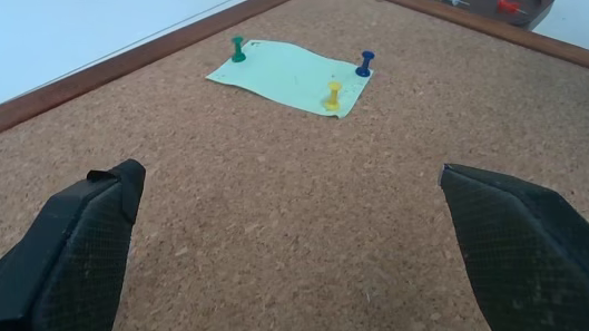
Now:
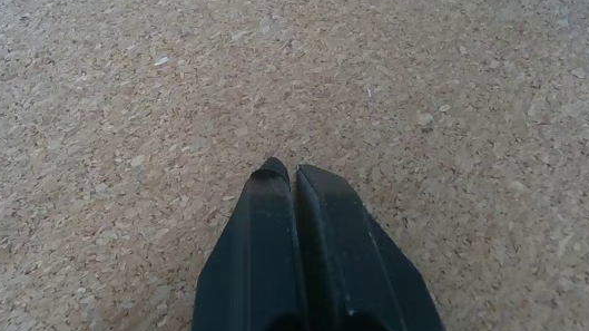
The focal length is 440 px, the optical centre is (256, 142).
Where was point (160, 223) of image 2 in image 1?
out of view
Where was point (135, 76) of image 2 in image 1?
[158, 267]
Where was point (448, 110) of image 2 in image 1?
[438, 319]
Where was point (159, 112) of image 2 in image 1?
[180, 307]
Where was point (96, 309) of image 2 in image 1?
out of view
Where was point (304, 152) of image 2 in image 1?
out of view
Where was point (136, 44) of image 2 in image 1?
[159, 231]
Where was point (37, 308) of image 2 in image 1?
out of view
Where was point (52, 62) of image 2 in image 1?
hidden
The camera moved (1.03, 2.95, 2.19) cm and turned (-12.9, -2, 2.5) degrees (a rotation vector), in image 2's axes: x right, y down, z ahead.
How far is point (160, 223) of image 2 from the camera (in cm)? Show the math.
Match in image 1: out of view, so can't triangulate
Depth by eye ≈ 10.6 cm
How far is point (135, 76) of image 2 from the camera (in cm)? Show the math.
Match in image 1: (158, 267)
Lens distortion: small
With the camera's turn undone = (158, 267) rotated by (12.9, 2, -2.5) degrees = (181, 168)
Disparity in y = 168 - 76 = 92 px
Pixels from centre = 168 - 142 = 26 px
Depth = (focal length * move down - pixels from centre * move ahead) / disparity = (440 * 2.95 - 26 * 2.19) / 92 = (1298 - 56.94) / 92 = 1241.06 / 92 = 13.5 cm
